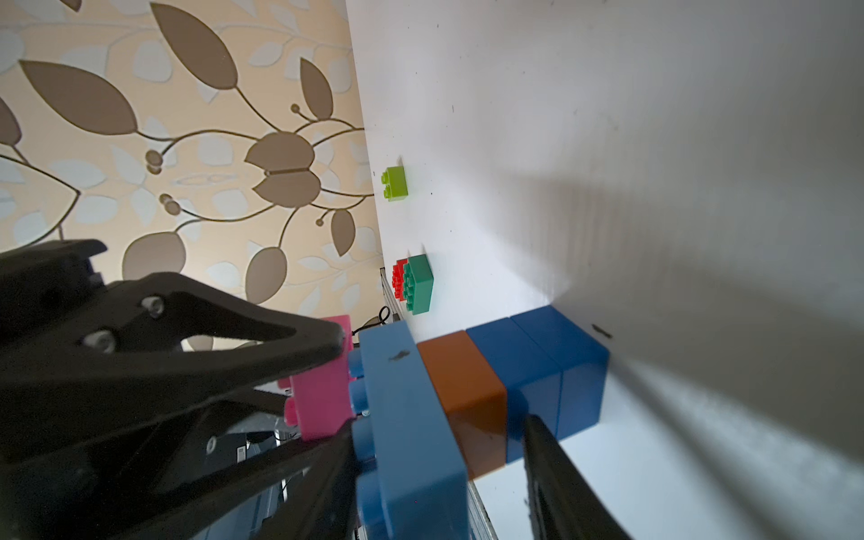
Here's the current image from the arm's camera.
For alignment with the green brick seen at [418, 272], is a left correction of the hand required?
Yes

How far left or right, up or down, and forward or back must the fingertips move to reach the orange block?
0.009 m to the right, 0.023 m up and 0.003 m back

what's the forward distance to the green brick seen at [418, 272] from the fingertips along the approach axis
0.194 m

